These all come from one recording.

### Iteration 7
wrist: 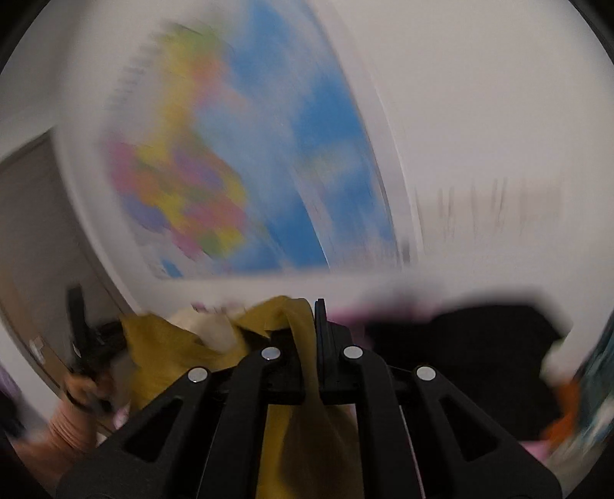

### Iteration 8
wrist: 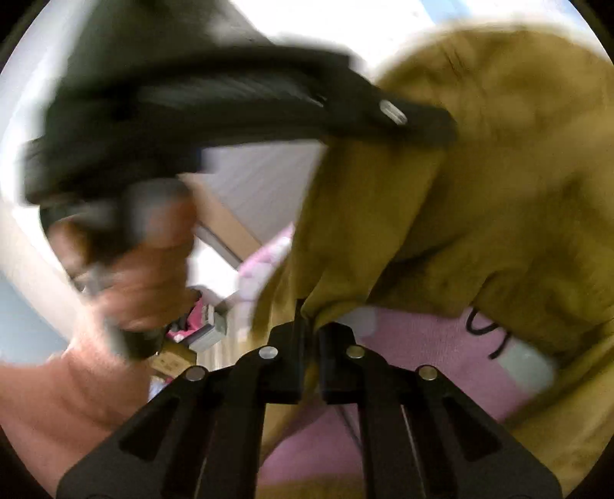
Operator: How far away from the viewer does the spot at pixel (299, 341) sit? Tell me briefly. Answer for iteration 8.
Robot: Maybe 9.6 centimeters.
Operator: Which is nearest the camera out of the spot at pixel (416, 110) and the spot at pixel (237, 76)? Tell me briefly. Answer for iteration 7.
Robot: Should be the spot at pixel (416, 110).
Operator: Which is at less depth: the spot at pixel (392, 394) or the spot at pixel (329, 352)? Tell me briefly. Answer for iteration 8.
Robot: The closer one is the spot at pixel (392, 394).
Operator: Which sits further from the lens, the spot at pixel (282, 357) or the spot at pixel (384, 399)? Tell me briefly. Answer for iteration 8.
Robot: The spot at pixel (282, 357) is more distant.
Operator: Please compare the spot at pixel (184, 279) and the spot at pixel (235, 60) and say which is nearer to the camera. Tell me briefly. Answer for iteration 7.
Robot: It's the spot at pixel (235, 60).
